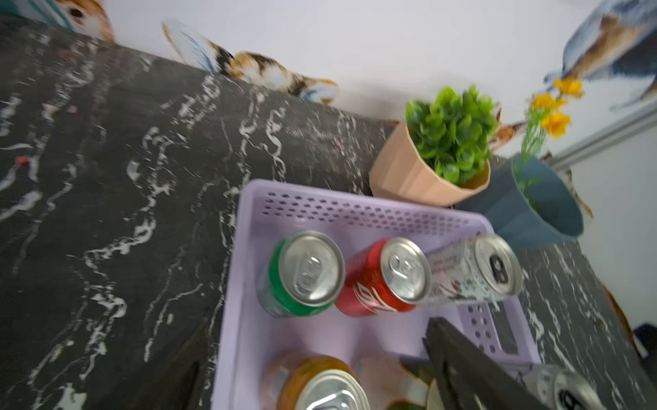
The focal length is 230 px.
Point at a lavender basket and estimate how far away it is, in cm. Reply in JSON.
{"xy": [279, 208], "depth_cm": 27.5}
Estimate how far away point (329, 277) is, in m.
0.181
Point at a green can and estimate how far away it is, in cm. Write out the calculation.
Pixel: (302, 278)
Opposite edges: (270, 258), (337, 297)
Size in the image = √((337 − 270)² + (297 − 258)²) = 78 px
Physical size ≈ 5.9 cm
Depth = focal length × physical size / size in the image = 230 × 5.9 / 78 = 17.4 cm
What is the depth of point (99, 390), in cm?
19.4
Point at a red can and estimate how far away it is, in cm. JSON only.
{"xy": [388, 272], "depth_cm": 20.2}
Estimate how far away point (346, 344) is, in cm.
27.2
